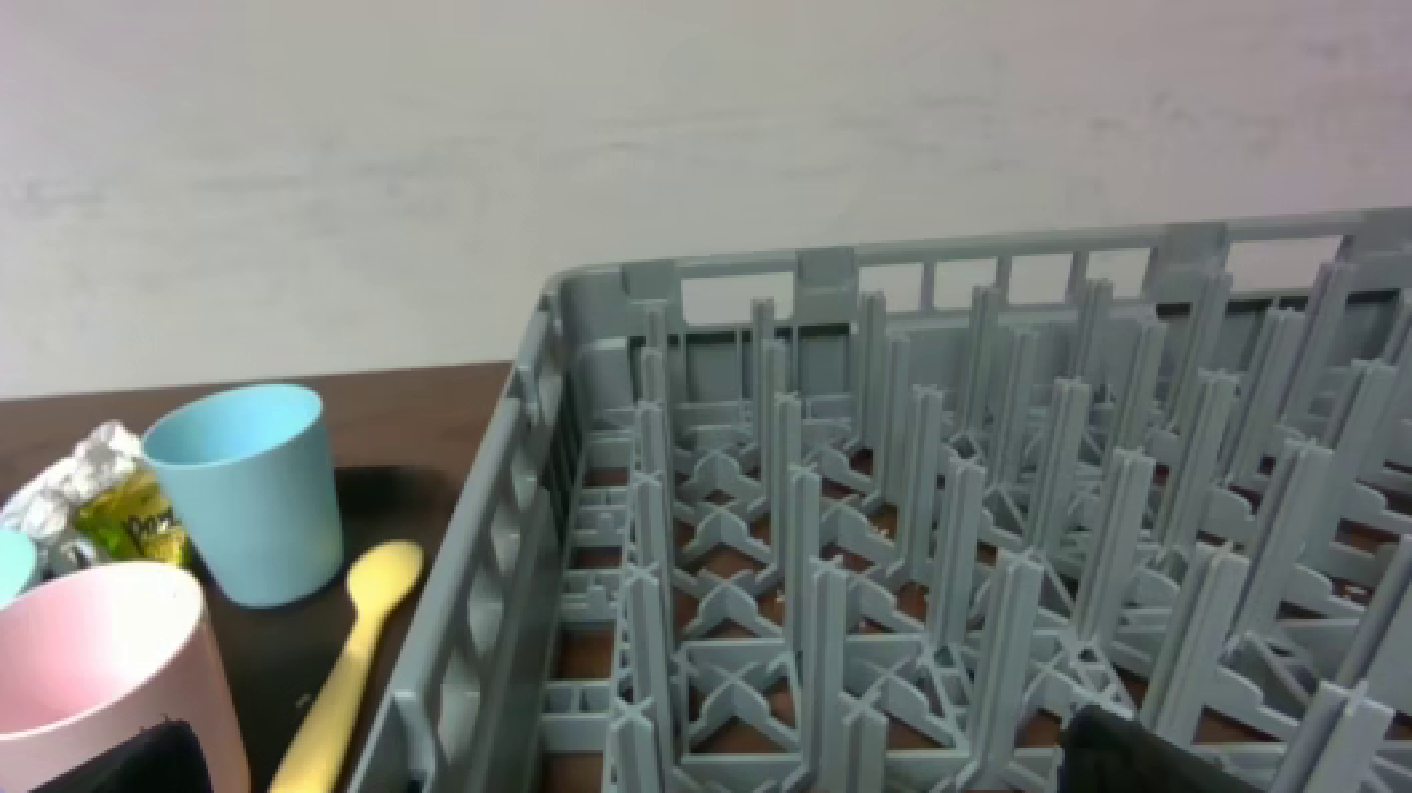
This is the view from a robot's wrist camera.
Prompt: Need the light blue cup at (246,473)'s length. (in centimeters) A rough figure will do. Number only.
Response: 10

